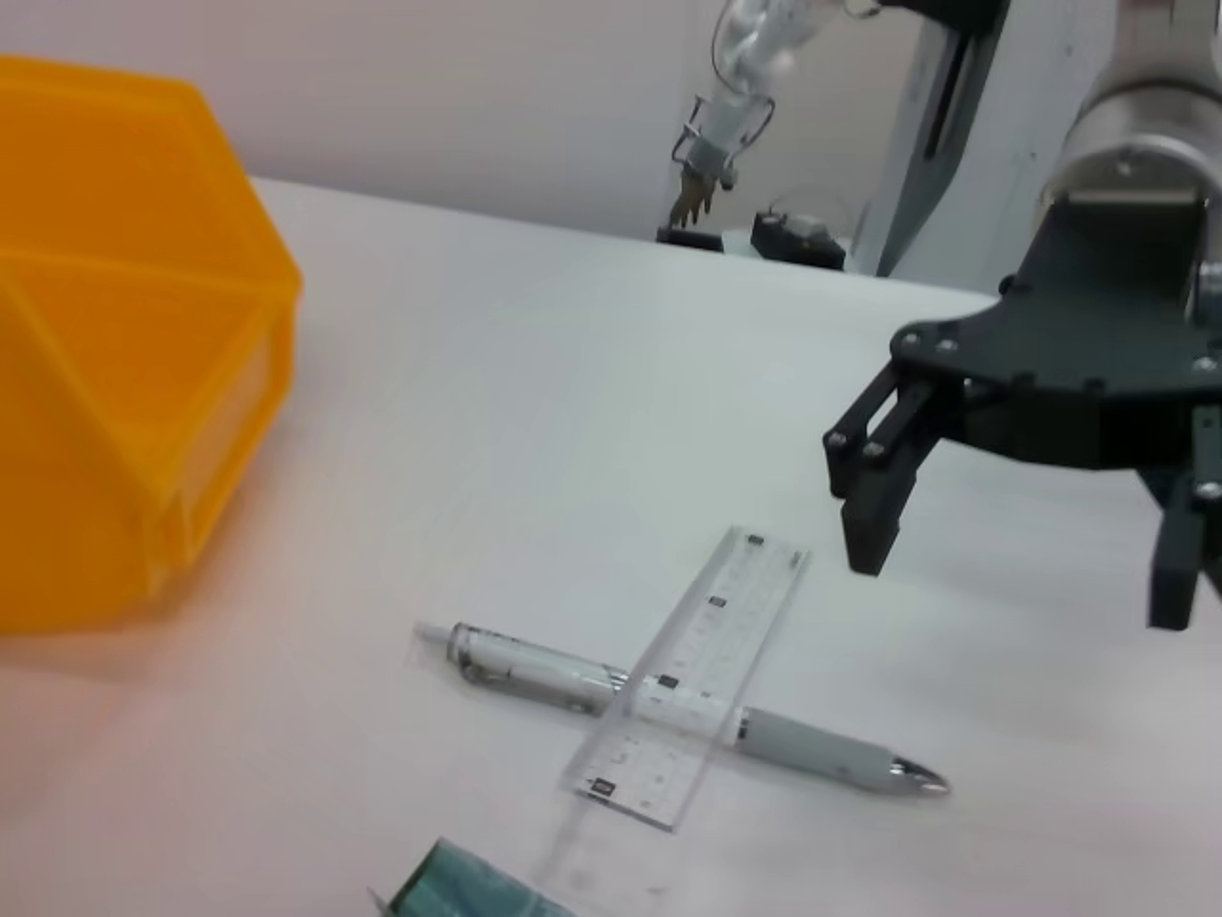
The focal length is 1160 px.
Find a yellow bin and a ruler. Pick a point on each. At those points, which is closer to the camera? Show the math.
Yellow bin: at (149, 281), depth ≈ 37.8 cm
Ruler: at (642, 763), depth ≈ 30.6 cm
Compare the depths: 30.6 < 37.8
Closer: ruler
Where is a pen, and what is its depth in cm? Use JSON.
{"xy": [506, 663], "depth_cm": 32.0}
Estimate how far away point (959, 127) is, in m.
1.846
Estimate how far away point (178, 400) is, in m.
0.394
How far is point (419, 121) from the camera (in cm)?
66.1
